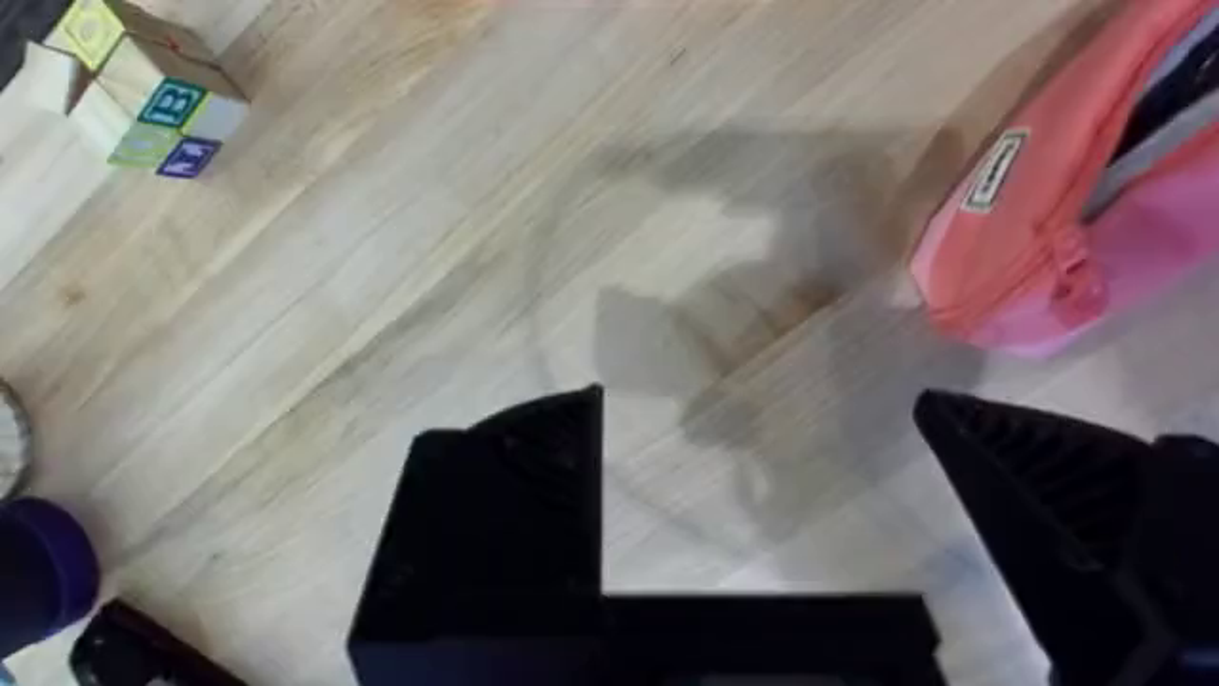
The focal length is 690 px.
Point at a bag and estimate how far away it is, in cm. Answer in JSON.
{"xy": [1073, 227], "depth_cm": 24.0}
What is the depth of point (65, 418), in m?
0.464
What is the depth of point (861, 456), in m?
0.359
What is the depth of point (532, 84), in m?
0.367
